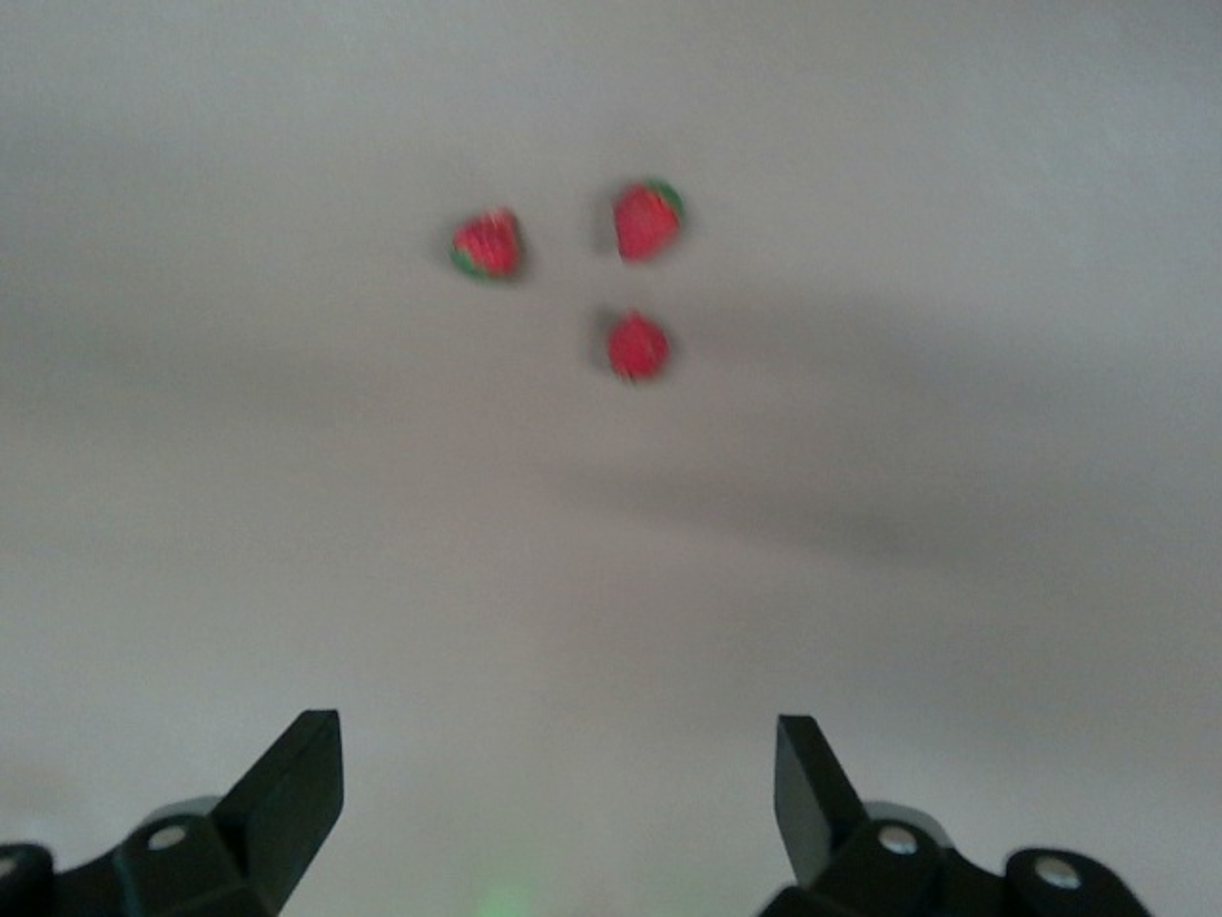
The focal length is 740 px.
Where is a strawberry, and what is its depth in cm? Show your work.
Location: (485, 249)
Opposite edges: (453, 243), (520, 243)
Size in pixels = 520 - 453 = 67 px
True size ≈ 3.3 cm
Depth = focal length · true size / size in pixels = 740 · 3.3 / 67 = 36.4 cm
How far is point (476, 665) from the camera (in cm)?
48.5
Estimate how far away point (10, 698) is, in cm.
49.5
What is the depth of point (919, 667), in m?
0.486
